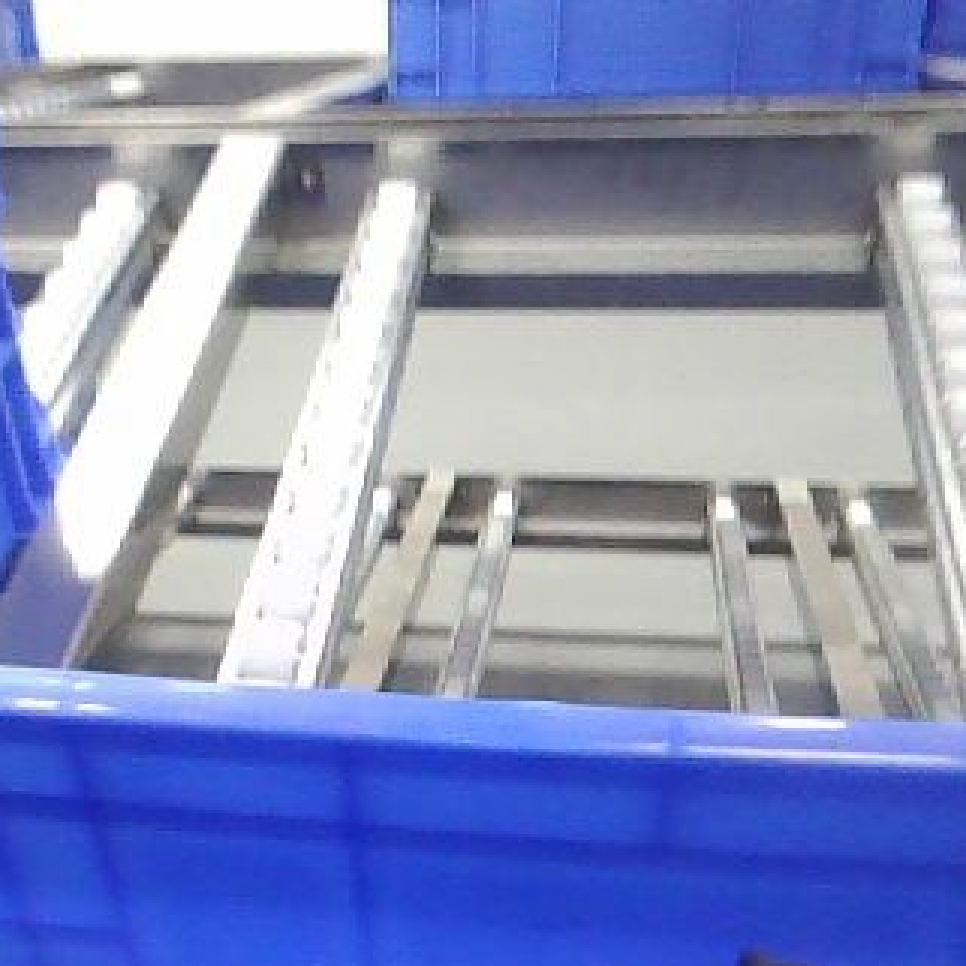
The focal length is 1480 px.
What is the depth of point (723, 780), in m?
0.314
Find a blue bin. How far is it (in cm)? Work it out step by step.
Location: (877, 52)
Edge pixels: (392, 49), (919, 49)
Span in the image = 919 - 392 = 527 px
Actual span ≈ 42.2 cm
Distance = focal length * actual span / span in the image = 1480 * 42.2 / 527 = 118.5 cm
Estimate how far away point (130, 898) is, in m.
0.380
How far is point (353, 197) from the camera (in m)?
0.948
